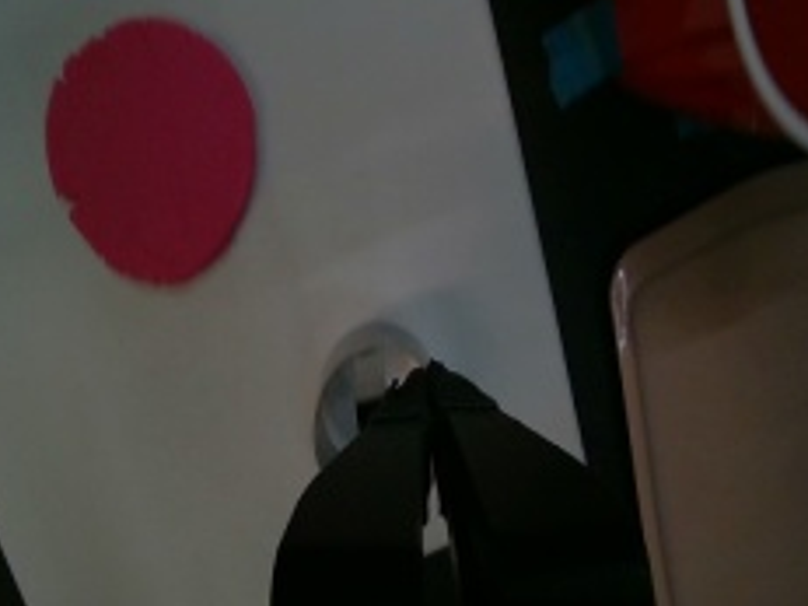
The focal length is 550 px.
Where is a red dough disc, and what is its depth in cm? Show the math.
Location: (152, 152)
Edges: (47, 152), (253, 152)
Size in pixels = 253 - 47 = 206 px
Real size ≈ 8.5 cm
Depth = focal length * real size / size in pixels = 550 * 8.5 / 206 = 22.7 cm
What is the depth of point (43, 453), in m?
0.24
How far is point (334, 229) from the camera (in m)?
0.24
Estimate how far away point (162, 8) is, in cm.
22.2
